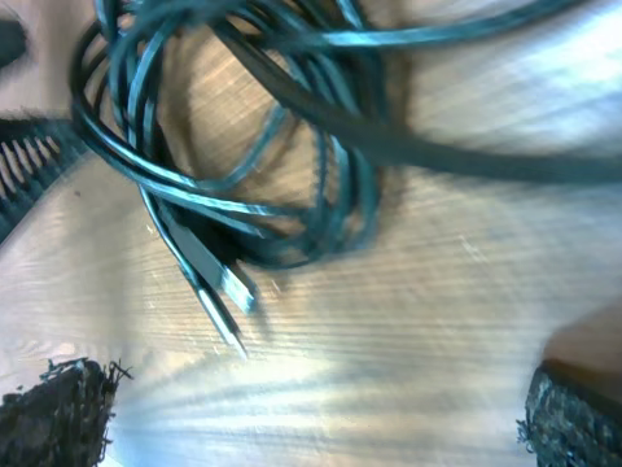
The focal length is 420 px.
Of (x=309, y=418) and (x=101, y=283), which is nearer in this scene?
(x=309, y=418)

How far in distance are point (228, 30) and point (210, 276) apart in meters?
0.090

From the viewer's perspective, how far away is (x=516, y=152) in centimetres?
9.0

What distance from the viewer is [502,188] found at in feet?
0.309

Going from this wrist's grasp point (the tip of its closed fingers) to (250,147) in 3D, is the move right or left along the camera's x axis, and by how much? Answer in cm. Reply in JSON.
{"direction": "left", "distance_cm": 2.5}

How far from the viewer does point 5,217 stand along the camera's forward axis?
187mm

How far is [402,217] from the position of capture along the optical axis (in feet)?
0.378

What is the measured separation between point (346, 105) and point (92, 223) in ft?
0.773

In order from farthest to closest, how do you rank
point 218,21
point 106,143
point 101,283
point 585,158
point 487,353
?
1. point 101,283
2. point 106,143
3. point 218,21
4. point 487,353
5. point 585,158

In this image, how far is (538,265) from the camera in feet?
0.305

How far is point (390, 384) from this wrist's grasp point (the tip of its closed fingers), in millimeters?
47

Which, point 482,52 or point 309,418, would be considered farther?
point 309,418

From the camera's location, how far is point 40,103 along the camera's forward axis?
0.299 m

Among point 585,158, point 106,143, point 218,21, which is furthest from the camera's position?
point 106,143

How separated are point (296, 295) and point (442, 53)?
95 millimetres

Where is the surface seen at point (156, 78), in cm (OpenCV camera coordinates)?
(-6.1, -6.1, 16.6)

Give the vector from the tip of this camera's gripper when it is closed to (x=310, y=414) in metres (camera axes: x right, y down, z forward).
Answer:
(-0.003, 0.038, 0.074)

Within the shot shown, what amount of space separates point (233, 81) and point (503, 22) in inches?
3.67

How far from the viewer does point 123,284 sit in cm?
27.4

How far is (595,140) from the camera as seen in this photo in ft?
0.261

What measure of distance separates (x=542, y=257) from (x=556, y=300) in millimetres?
10

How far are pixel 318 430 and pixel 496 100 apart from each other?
13.8 centimetres

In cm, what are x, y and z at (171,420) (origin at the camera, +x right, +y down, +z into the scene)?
(-9.1, 12.3, 27.8)

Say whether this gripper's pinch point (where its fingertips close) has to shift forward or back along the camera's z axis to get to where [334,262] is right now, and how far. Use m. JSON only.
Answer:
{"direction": "forward", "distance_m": 0.042}

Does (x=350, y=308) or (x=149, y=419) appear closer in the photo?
(x=350, y=308)

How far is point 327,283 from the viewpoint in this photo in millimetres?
142

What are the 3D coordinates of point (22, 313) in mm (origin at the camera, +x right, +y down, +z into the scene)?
(-374, 103, 555)
